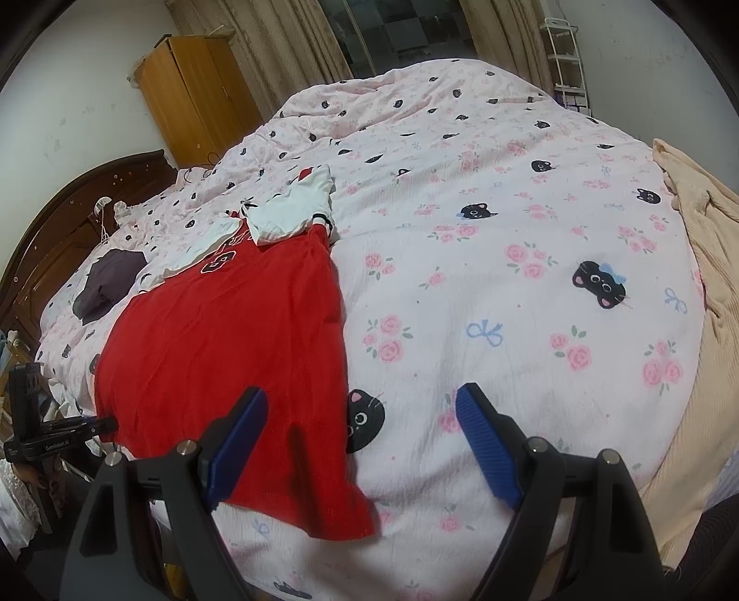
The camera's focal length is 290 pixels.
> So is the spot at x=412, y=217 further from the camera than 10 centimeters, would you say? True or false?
true
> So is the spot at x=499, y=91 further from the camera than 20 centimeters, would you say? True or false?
true
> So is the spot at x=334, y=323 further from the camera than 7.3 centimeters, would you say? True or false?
true
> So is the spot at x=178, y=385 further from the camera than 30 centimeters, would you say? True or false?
false
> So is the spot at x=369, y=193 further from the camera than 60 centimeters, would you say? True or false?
false
